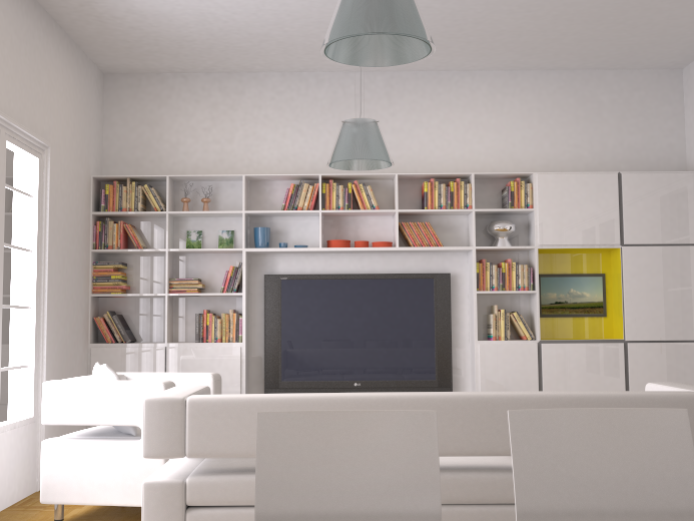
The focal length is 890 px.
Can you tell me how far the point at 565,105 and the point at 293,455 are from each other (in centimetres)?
657

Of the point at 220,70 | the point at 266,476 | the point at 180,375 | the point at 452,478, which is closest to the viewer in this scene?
the point at 266,476

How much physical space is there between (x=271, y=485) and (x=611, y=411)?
36.3 inches

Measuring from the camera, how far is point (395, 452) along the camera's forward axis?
7.62ft

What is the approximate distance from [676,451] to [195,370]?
573 centimetres

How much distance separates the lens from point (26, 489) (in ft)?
20.0

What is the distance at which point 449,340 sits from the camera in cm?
787

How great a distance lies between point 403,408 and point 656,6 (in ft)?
14.1

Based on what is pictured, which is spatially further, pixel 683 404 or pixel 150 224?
pixel 150 224

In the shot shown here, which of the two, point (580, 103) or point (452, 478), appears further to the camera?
point (580, 103)

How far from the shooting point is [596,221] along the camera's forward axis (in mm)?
7743

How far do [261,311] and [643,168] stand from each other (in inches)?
147

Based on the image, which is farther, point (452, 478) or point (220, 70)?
point (220, 70)

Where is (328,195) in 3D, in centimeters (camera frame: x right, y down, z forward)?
(-16, -57, 781)

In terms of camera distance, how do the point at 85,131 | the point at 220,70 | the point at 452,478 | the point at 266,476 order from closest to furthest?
1. the point at 266,476
2. the point at 452,478
3. the point at 85,131
4. the point at 220,70

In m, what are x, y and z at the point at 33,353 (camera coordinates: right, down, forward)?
(-2.22, 0.66, 6.27)

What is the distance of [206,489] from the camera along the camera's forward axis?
380 centimetres

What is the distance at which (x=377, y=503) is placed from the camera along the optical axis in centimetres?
228

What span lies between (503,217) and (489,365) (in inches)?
53.4

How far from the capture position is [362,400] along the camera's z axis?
3.83 metres

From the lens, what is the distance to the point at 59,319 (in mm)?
6826

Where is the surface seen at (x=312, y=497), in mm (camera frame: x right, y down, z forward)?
(-87, 606, 2280)

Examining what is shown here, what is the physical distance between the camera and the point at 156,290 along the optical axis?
7955 mm
